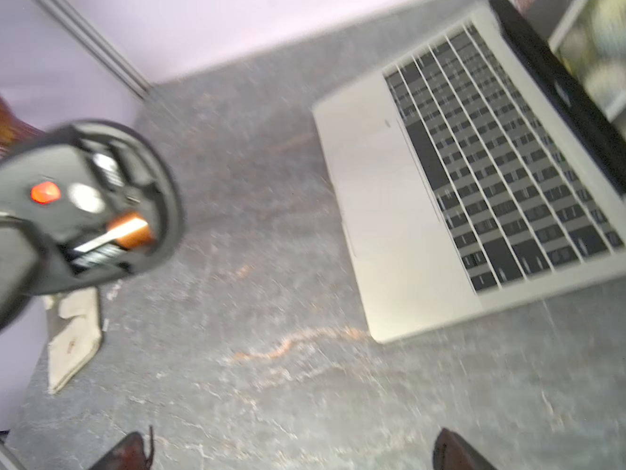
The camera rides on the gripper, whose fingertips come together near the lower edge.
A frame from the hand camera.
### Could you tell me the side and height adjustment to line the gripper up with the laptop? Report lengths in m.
right 0.185 m, up 0.016 m

